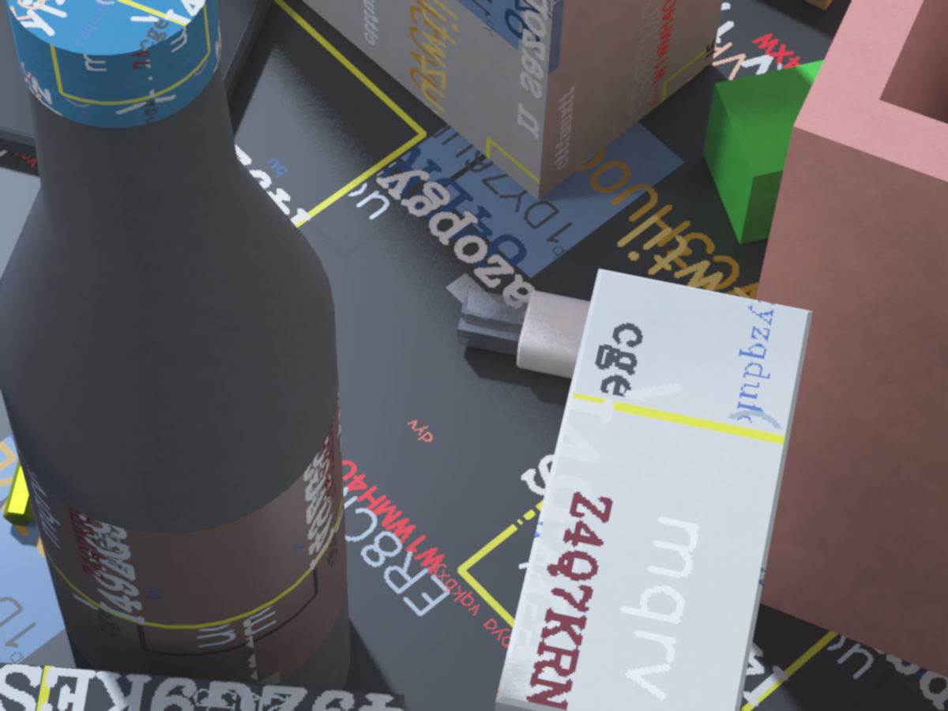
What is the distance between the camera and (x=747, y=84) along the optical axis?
1.991 feet

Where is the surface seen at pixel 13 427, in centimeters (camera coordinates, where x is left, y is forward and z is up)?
(8.1, 44.3, -1.3)

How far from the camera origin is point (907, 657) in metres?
0.558

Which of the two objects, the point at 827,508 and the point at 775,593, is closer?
the point at 827,508

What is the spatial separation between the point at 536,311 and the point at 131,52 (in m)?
0.249

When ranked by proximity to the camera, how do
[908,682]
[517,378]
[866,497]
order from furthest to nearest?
[517,378]
[908,682]
[866,497]

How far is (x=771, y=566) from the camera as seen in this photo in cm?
55.1

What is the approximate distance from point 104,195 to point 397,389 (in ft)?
0.714

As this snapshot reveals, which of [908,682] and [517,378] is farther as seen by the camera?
[517,378]

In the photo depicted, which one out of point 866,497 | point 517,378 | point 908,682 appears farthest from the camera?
point 517,378

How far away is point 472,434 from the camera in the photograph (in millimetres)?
587

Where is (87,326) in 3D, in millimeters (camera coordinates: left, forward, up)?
(62, 407, 5)

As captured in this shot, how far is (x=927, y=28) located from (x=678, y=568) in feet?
0.426

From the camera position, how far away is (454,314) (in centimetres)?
60.5

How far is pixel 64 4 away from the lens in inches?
14.04

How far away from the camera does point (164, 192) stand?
383 millimetres

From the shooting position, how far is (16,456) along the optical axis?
58.2cm

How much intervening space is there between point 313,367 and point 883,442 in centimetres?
12.4

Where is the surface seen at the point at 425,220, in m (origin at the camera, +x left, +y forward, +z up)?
(0.012, 0.619, 0.033)

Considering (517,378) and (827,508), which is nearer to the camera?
(827,508)

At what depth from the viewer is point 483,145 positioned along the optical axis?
2.053 feet

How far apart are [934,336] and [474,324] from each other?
160 millimetres

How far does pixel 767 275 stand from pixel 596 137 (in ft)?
0.545
